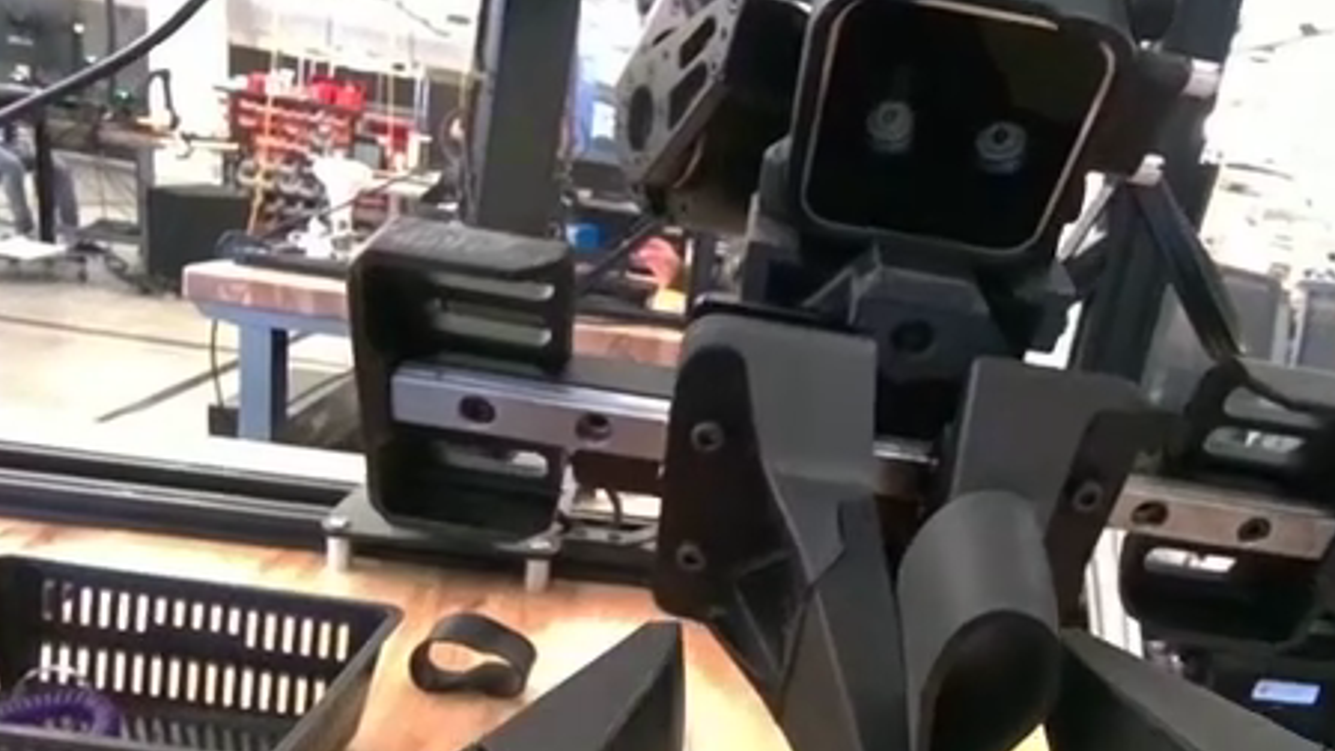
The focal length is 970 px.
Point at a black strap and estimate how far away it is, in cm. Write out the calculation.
Pixel: (469, 630)
Edges: (470, 692), (474, 614)
Apparent span = √((474 − 470)² + (692 − 614)²) = 78 px
Actual span ≈ 3.5 cm
Depth = focal length × actual span ÷ apparent span = 970 × 3.5 ÷ 78 = 43.5 cm
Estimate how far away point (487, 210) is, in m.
0.471
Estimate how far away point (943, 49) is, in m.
0.146
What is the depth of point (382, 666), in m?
0.438
